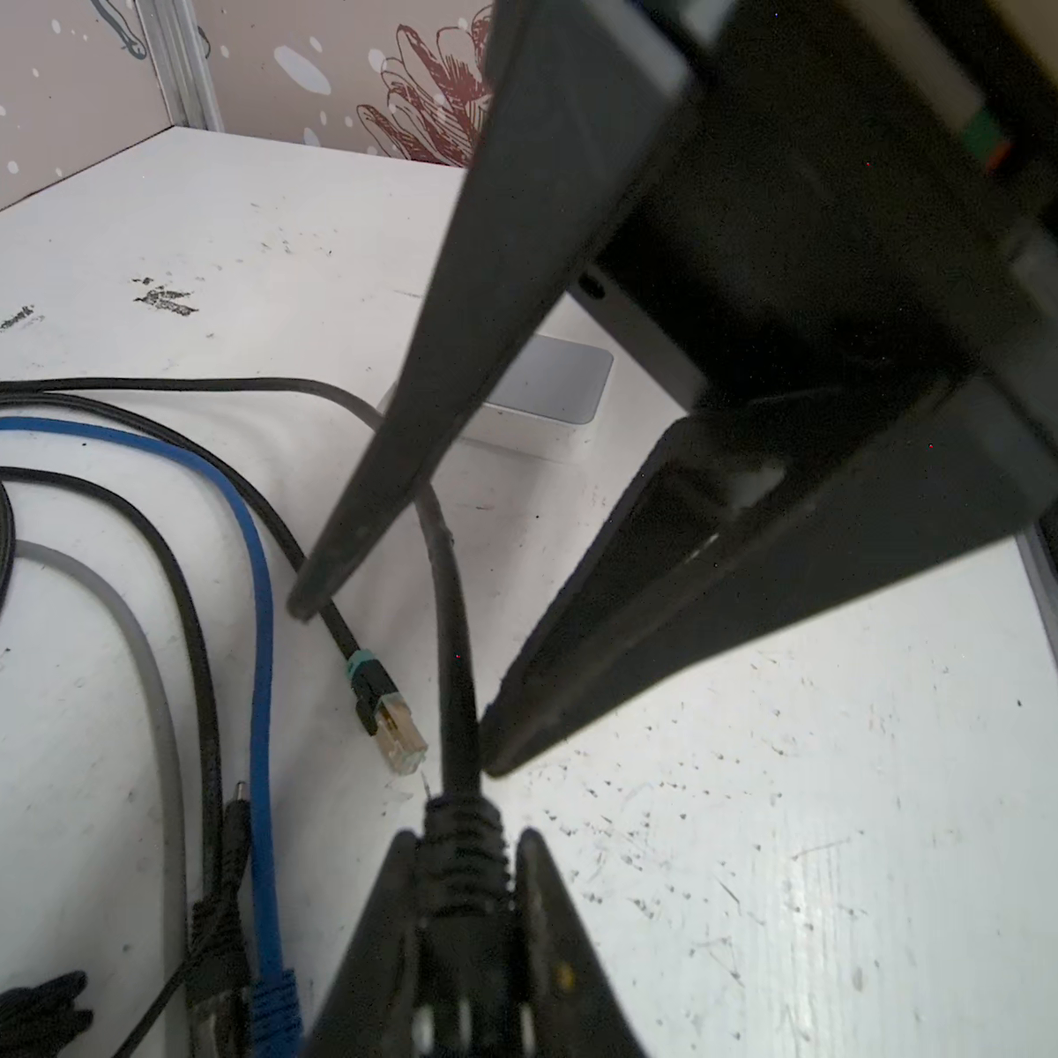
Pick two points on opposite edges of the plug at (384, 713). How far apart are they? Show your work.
Physical span ≈ 4.3 cm
Edges: (351, 659), (417, 766)
Span in pixels = √((417 - 351)² + (766 - 659)²) = 126 px
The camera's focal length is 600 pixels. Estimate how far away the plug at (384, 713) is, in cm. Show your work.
Distance = focal length × physical span / span in pixels = 600 × 4.3 / 126 = 20.5 cm
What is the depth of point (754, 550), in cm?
7.4
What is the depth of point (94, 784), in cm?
19.6
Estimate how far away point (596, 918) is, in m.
0.172
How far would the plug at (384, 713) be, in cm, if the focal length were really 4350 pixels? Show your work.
Distance = focal length × physical span / span in pixels = 4350 × 4.3 / 126 = 148.5 cm
